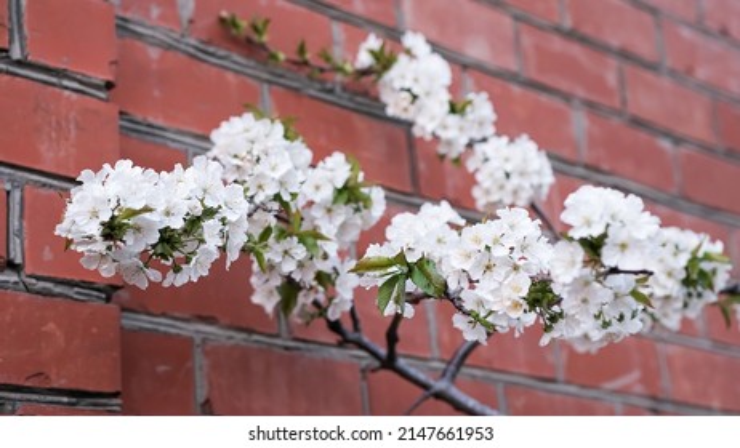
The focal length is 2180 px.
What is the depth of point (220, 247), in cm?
148.5
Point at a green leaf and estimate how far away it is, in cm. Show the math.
Location: (374, 264)
Edge pixels: (349, 271), (398, 261)
Apparent size = √((398 - 349)² + (271 - 261)²) = 50 px
Real size ≈ 3.2 cm
Depth = focal length × real size / apparent size = 2180 × 3.2 / 50 = 139.5 cm
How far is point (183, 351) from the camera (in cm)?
166.4
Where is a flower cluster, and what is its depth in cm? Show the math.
Location: (233, 216)
Edge pixels: (66, 213), (377, 220)
Apparent size = √((377 - 66)² + (220 - 213)²) = 311 px
Real size ≈ 22.4 cm
Depth = focal length × real size / apparent size = 2180 × 22.4 / 311 = 157.0 cm
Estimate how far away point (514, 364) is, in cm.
192.9
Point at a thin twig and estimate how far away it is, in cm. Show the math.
Location: (412, 373)
Edge pixels: (325, 320), (494, 415)
Apparent size = √((494 - 325)² + (415 - 320)²) = 194 px
Real size ≈ 15.2 cm
Depth = focal length × real size / apparent size = 2180 × 15.2 / 194 = 170.8 cm
